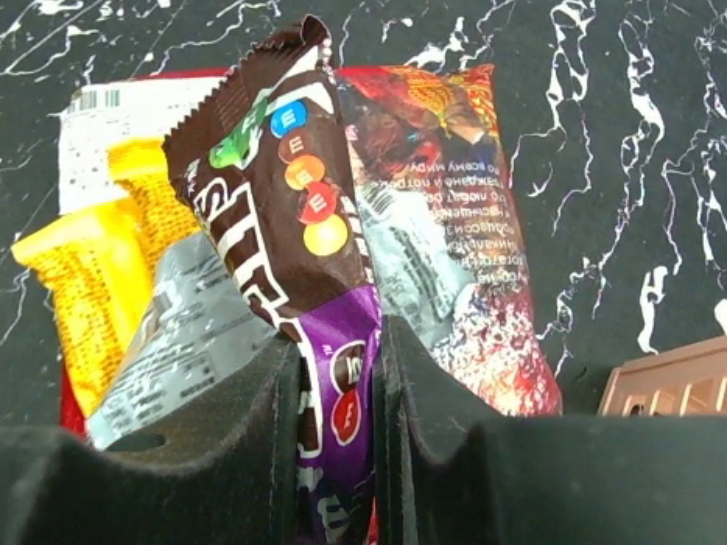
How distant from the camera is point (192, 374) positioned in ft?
0.592

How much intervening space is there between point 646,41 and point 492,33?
10.9 cm

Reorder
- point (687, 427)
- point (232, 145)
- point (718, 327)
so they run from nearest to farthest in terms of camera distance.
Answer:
point (687, 427), point (232, 145), point (718, 327)

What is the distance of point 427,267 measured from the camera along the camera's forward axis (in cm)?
21.5

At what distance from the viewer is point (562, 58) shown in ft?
1.212

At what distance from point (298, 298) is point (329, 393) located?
2.0 centimetres

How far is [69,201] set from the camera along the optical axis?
239 millimetres

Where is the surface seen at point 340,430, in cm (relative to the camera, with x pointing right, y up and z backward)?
(-0.4, -3.0, -11.7)

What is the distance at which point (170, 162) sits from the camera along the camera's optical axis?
0.160m

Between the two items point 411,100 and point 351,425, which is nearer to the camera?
point 351,425

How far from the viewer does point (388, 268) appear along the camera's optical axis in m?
0.214

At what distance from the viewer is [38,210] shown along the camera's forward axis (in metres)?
0.279

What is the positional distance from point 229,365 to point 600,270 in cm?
22.3

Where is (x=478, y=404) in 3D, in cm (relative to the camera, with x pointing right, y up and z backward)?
(1.7, -1.9, -9.0)

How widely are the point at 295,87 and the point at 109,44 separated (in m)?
0.223

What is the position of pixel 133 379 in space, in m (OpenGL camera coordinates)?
(-0.066, -0.030, -0.177)

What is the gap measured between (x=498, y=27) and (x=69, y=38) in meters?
0.241

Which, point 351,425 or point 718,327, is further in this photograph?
point 718,327

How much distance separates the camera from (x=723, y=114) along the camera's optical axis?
38.2cm

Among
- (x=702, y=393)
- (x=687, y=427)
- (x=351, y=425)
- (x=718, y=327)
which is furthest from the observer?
(x=718, y=327)

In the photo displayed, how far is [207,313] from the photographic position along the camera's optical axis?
0.184m

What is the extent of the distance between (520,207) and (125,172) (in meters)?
0.208

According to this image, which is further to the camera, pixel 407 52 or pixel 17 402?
pixel 407 52
